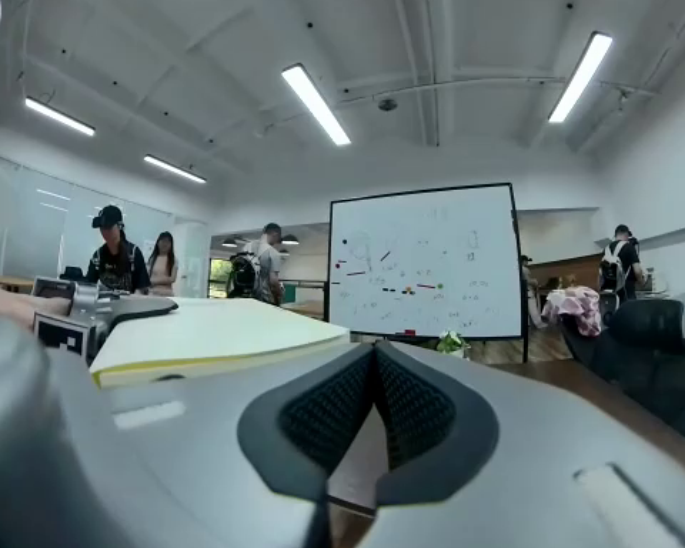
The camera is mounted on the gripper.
Measured from the camera, point (236,170) is 4.57 m away.
The depth at point (354,189) is 3.70 m.
Depth-wise, of point (256,74) and point (500,57), the nearer is point (500,57).
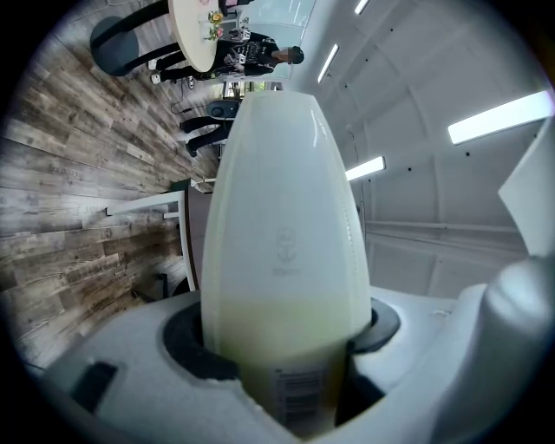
Measured from the camera, point (386,192) is 2.33 m away.
The depth at the white bottle at (286,252) is 0.07 m.
Depth-wise, of point (181,225) and point (173,153), the nearer is point (181,225).
